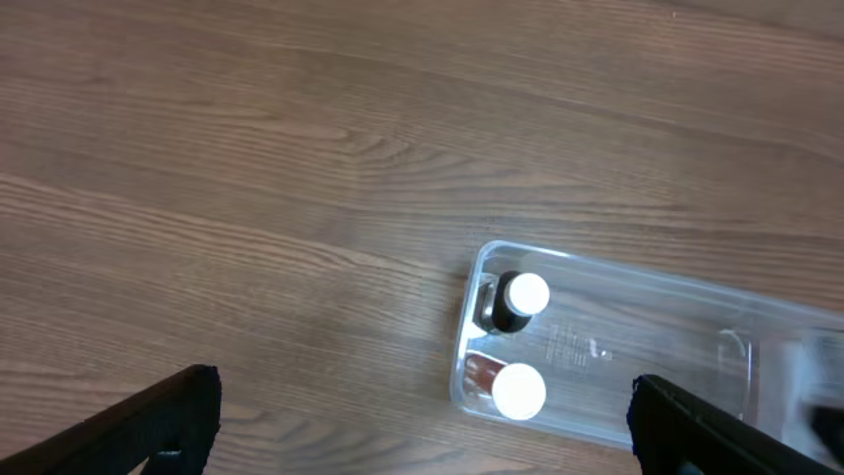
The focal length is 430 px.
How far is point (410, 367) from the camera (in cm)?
40.2
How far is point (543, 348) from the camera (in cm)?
41.5
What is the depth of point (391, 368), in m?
0.40
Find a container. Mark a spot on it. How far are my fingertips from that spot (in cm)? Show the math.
Where the fingertips would meet: at (419, 390), depth ~ 9.5 cm
Container: at (631, 322), depth ~ 42.6 cm
Ahead = object depth - fingertip depth = 42.6 - 9.5 = 33.1 cm
Right of the fingertips ~ 20.8 cm
Down from the fingertips ~ 5.0 cm
Total distance = sqrt(ahead**2 + right**2 + down**2) = sqrt(33.1**2 + 20.8**2 + 5.0**2) = 39.4 cm
